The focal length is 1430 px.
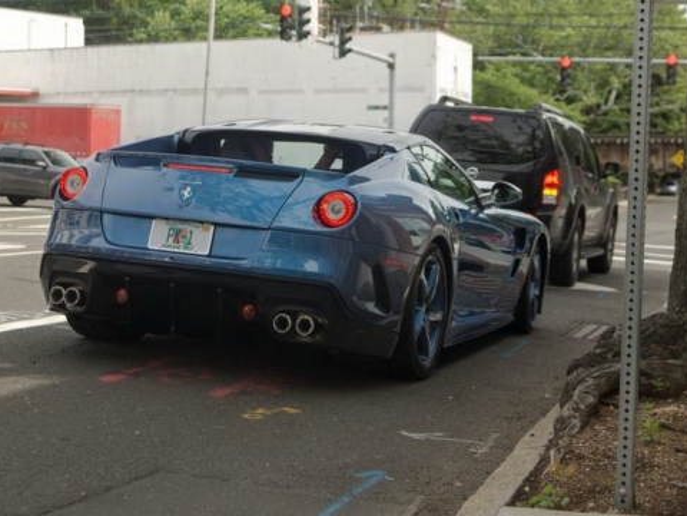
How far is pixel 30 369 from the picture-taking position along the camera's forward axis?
7.78 metres

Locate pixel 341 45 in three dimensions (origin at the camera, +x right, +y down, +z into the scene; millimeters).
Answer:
(-59, -5812, 38969)

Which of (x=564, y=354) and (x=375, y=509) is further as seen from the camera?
(x=564, y=354)

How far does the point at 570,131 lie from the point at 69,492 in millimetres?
12001

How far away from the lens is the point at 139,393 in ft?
23.7

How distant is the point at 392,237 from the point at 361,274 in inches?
12.4

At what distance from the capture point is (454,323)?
879 cm

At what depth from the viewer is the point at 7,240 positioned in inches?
839

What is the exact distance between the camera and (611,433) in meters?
6.13

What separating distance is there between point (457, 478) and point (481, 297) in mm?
3460

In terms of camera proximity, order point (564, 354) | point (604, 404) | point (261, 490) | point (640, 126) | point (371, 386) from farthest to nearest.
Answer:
1. point (564, 354)
2. point (371, 386)
3. point (604, 404)
4. point (261, 490)
5. point (640, 126)

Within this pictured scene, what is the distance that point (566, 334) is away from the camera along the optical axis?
11.2 m

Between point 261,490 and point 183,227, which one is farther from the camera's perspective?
point 183,227

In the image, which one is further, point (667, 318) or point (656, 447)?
point (667, 318)

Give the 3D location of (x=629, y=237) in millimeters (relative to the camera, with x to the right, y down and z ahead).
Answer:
(923, -67, 4610)

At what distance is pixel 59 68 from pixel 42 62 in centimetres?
90

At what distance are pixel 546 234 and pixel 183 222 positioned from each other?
171 inches

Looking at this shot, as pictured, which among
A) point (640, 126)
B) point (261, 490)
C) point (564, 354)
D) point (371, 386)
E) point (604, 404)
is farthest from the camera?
point (564, 354)

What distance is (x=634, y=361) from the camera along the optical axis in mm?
4579

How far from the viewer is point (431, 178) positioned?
28.7ft

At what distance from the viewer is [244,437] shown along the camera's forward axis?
6.36 m

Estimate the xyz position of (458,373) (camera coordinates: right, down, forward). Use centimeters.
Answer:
(71, 71, 878)

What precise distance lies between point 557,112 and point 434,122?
5.52 ft
